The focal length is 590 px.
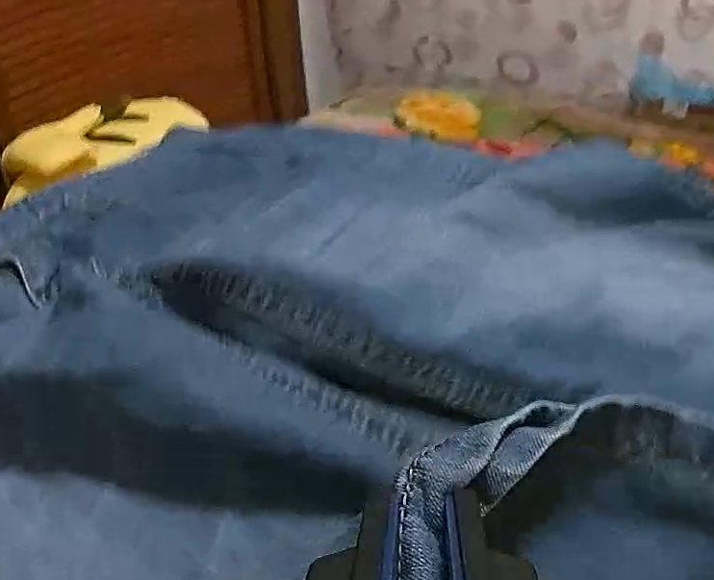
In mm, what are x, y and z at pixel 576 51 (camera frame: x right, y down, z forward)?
(708, -818, 1799)

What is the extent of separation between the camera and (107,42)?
96.1 cm

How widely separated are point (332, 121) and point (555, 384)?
3.879 feet

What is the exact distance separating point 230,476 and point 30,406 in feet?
0.293

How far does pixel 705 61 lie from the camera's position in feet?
5.202

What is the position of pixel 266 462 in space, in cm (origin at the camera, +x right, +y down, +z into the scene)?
(-2.6, 4.7, 16.1)

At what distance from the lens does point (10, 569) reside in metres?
0.151

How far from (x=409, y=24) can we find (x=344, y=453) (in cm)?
217.6

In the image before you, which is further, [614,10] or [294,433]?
[614,10]

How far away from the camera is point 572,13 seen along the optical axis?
1.742m

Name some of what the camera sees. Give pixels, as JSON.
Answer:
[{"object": "pants", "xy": [232, 199]}]

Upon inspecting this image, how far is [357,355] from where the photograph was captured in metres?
0.197

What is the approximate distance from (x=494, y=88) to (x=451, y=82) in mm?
165

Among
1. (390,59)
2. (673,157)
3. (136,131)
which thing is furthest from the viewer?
(390,59)

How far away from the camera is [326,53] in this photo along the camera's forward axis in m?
2.306

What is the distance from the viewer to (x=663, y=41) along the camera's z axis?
1.633 metres

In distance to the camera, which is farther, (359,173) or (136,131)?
(136,131)

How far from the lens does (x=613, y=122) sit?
4.156ft
